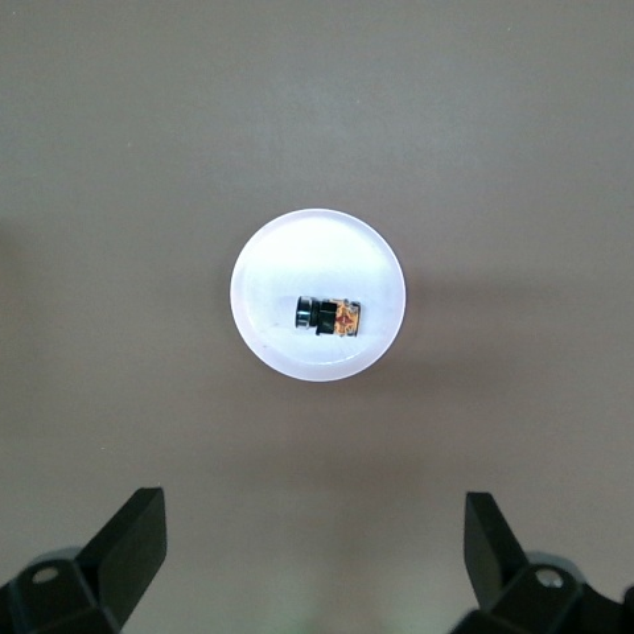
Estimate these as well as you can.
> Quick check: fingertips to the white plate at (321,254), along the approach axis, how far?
Approx. 385 millimeters.
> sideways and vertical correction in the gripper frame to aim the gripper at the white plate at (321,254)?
Left 19 millimeters, up 84 millimeters.
